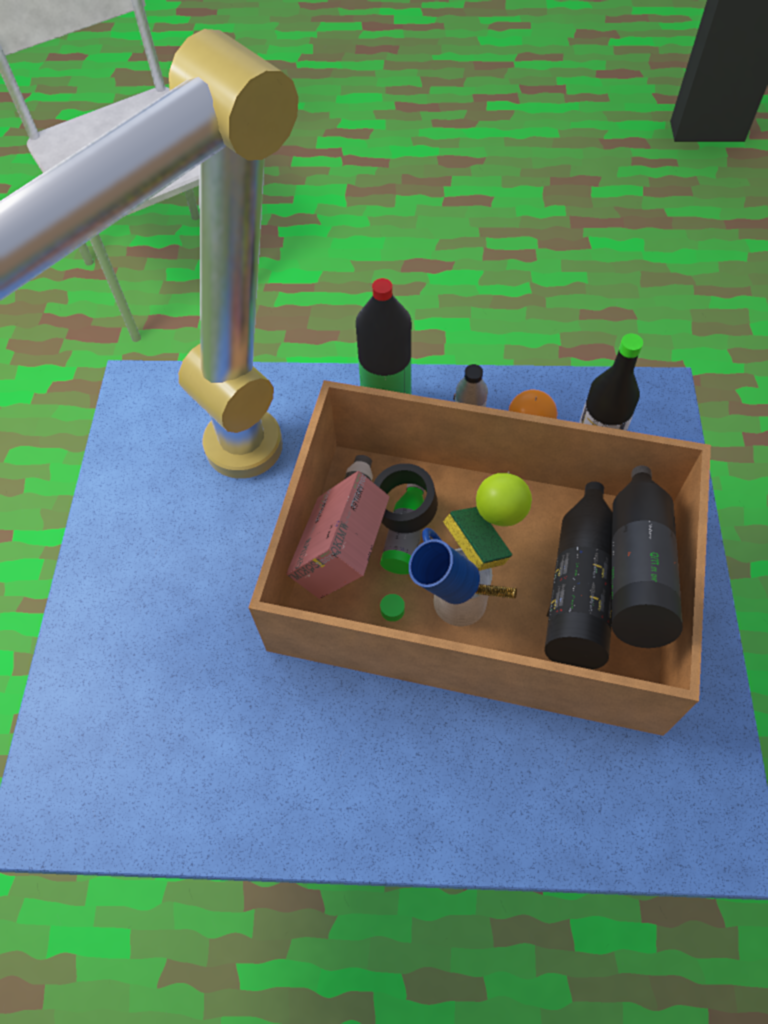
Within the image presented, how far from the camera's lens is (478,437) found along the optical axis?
135.6 cm

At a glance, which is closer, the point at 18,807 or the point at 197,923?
the point at 18,807

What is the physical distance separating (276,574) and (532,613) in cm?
40.4

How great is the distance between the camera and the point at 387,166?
114.50 inches

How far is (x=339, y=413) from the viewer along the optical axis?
1.39 meters

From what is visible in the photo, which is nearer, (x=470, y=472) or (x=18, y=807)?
(x=18, y=807)

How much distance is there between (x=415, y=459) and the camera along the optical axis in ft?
4.77

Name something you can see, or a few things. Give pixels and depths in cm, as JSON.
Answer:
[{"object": "sponge", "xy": [477, 538], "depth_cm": 122.3}]

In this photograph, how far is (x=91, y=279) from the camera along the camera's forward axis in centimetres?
267.6

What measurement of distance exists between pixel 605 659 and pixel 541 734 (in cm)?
15.5

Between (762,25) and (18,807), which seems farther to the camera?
(762,25)

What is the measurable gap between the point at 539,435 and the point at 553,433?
0.076 feet

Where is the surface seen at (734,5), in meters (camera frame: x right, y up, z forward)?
(1.052, 1.520, 2.524)

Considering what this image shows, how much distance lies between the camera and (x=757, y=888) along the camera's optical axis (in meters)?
1.11

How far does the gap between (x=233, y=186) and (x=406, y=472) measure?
0.50m

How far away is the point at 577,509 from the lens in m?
1.28

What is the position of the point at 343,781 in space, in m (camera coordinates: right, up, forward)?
(-0.058, -0.383, 1.195)

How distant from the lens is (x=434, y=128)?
118.21 inches
